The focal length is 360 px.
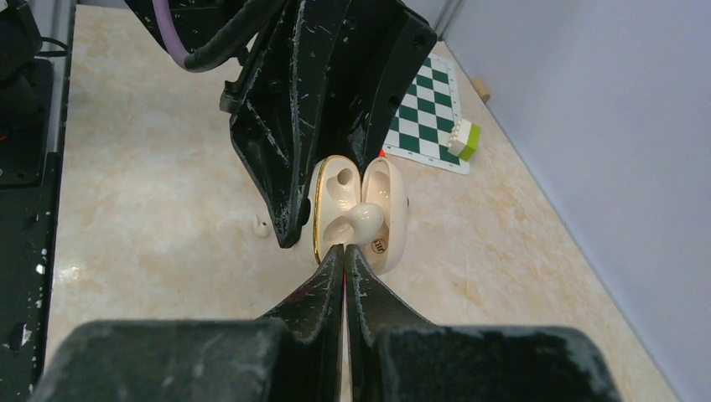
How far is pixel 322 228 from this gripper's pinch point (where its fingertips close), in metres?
0.014

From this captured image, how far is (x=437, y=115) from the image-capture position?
675 millimetres

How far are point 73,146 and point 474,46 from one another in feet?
2.487

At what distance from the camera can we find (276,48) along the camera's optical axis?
0.174 metres

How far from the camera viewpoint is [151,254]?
38.5 cm

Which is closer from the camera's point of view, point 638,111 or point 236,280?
point 236,280

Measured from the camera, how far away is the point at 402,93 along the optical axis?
18.9 centimetres

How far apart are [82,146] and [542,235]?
66.0cm

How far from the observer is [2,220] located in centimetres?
35.5

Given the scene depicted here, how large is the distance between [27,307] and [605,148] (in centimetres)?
76.2

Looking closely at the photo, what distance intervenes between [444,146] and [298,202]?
1.698ft

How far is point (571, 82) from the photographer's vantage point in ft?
2.012

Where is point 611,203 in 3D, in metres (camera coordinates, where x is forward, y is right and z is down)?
(0.573, 0.408, -0.001)

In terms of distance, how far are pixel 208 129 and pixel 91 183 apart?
0.154 m

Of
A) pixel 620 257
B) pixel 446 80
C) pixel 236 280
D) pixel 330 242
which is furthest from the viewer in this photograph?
pixel 446 80

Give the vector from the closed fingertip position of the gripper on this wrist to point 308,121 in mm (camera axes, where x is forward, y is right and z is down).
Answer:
(12, -17, -57)

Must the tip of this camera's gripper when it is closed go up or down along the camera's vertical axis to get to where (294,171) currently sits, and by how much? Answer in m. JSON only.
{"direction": "up", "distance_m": 0.035}

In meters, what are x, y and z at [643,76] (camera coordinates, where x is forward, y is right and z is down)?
(0.519, 0.417, -0.184)

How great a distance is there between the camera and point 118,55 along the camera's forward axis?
1.708 ft

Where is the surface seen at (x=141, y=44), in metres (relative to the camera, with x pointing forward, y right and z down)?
(0.547, -0.327, -0.242)

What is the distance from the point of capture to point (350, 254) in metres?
0.129

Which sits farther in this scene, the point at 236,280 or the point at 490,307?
the point at 490,307

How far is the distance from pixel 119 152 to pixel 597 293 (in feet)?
2.304

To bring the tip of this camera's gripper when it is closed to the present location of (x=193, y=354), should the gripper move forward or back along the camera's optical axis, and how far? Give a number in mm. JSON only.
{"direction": "back", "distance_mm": 116}

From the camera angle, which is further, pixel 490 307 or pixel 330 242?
pixel 490 307

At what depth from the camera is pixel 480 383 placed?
0.032 m

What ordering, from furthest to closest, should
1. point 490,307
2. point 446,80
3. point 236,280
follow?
point 446,80 → point 490,307 → point 236,280
